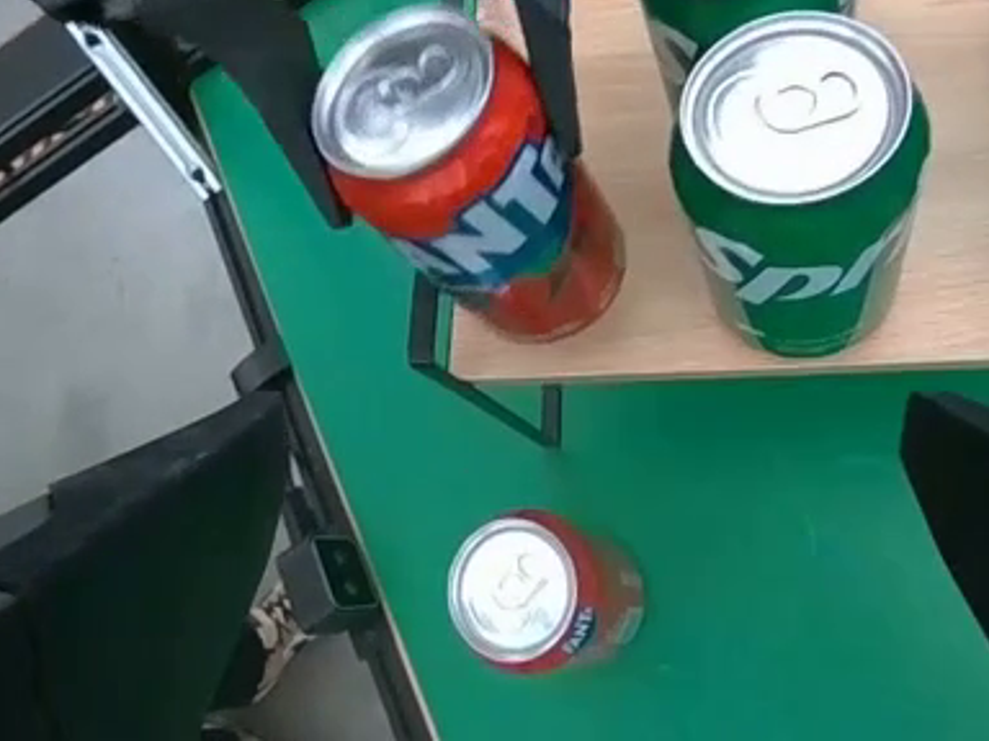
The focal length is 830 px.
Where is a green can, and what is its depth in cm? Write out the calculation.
Position in the image: (799, 147)
Opposite edges: (672, 153), (910, 208)
Size in pixels = √((910 - 672)² + (208 - 153)²) = 244 px
Physical size ≈ 6.1 cm
Depth = focal length × physical size / size in pixels = 830 × 6.1 / 244 = 20.8 cm
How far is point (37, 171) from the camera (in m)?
0.69
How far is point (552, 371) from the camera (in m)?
0.33
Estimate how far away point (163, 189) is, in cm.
182.5
